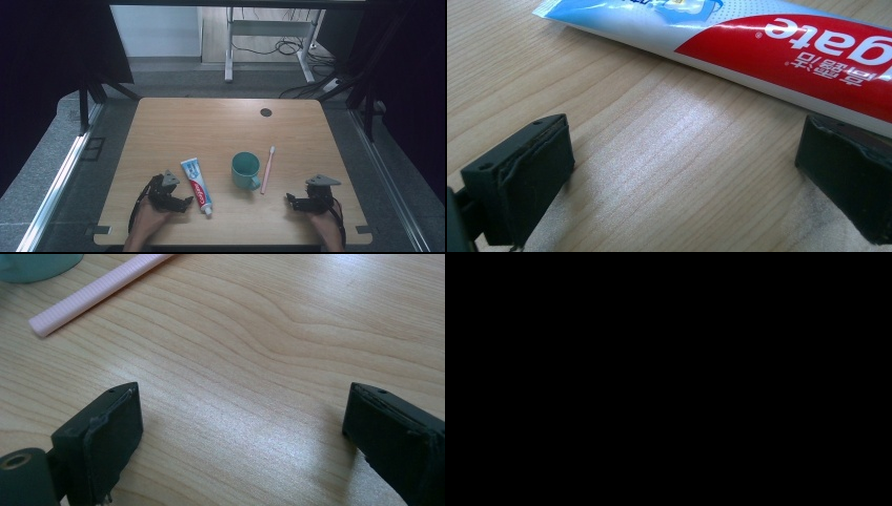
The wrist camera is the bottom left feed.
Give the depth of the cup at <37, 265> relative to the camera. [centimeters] 13.6 cm.
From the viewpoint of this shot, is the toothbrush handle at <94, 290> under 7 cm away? No
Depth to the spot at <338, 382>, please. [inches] Depth: 4.4 in.
